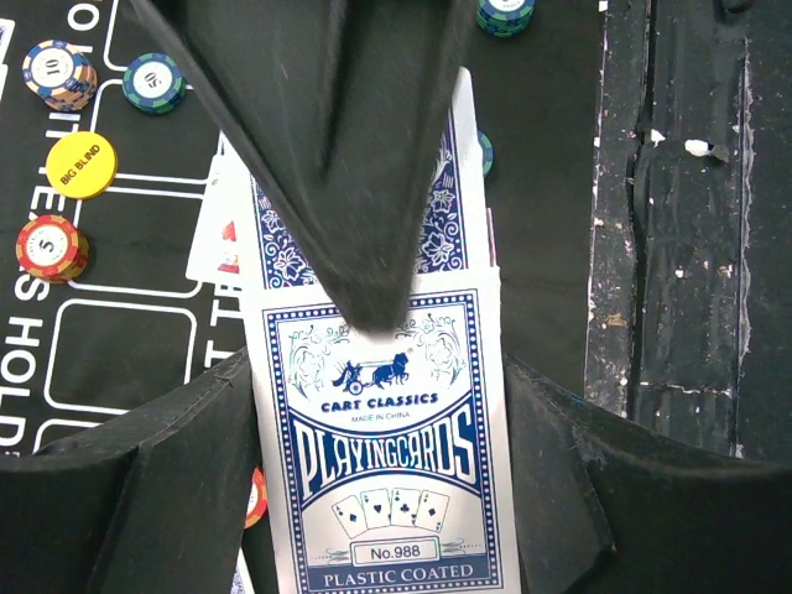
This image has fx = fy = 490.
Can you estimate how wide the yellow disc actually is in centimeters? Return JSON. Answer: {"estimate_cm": 5.0}
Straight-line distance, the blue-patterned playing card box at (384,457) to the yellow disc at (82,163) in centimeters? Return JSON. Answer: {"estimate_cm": 32.3}
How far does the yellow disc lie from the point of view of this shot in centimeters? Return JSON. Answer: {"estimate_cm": 32.9}
